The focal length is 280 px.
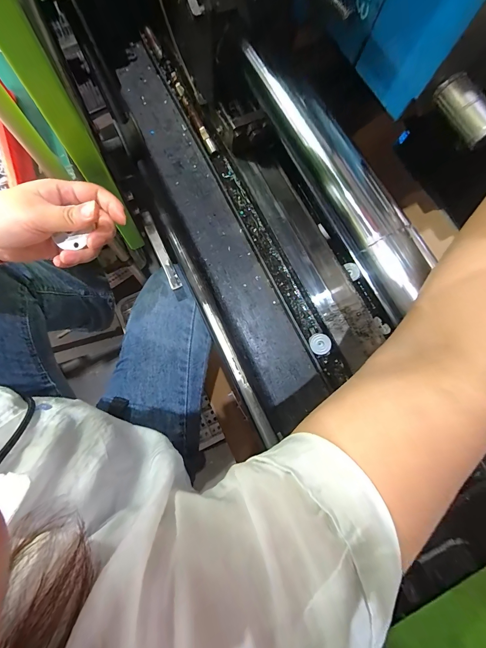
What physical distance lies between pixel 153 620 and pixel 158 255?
347 mm

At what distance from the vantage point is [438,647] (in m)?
0.262

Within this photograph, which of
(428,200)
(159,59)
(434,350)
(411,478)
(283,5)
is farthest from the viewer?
(428,200)

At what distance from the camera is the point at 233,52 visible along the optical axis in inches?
13.82

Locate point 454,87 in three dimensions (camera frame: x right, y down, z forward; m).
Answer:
(0.202, -0.230, 0.274)

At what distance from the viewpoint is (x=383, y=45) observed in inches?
11.31

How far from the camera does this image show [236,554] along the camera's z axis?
0.409ft

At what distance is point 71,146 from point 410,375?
345mm

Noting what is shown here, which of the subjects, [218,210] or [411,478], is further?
[218,210]

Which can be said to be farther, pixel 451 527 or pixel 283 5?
pixel 451 527

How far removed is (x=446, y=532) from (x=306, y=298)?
325 millimetres

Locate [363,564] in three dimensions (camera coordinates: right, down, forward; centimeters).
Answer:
(4.9, 9.8, 12.8)

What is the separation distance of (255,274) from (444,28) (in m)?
0.310

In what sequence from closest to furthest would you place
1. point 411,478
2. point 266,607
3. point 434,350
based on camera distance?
1. point 266,607
2. point 411,478
3. point 434,350

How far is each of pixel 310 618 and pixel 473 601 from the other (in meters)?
0.286

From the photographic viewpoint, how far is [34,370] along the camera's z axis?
1.258 ft

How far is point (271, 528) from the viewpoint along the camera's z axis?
134 mm

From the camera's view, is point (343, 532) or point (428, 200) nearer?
point (343, 532)

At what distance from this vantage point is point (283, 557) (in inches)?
4.94

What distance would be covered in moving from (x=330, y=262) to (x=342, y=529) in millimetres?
371

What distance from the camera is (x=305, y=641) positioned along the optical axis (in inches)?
4.32

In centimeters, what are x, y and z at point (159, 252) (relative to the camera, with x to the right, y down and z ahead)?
(-11.9, -10.2, 37.5)

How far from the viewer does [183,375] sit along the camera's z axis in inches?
16.83
